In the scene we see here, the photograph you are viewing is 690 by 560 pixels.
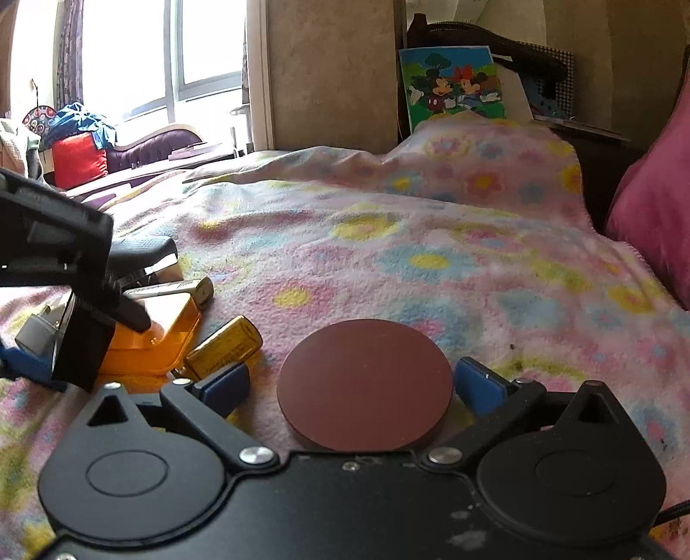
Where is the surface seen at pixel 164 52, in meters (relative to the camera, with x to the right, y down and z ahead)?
(-1.225, -1.514, 1.397)

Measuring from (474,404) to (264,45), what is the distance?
0.933 m

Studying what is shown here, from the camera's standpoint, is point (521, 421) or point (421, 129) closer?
point (521, 421)

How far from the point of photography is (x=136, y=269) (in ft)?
0.810

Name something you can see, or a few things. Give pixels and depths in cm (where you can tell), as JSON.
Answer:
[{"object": "pink pillow", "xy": [656, 216]}, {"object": "round maroon disc", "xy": [365, 384], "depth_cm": 11.7}, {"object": "gold cylinder", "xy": [224, 345], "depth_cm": 15.2}]

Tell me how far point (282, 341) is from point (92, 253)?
0.360 ft

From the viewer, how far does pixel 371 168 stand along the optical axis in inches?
20.49

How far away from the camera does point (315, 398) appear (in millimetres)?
113

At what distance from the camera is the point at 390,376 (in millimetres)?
119

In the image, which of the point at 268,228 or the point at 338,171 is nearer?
the point at 268,228

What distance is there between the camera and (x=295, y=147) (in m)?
0.816

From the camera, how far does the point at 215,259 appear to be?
275mm

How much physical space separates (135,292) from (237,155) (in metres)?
1.140

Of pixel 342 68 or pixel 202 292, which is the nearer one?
pixel 202 292

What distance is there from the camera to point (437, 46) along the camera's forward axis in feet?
2.232

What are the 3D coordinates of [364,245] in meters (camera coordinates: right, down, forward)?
(0.008, -0.033, 0.260)

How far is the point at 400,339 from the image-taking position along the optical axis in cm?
13.2

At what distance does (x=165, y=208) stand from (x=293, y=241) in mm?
323
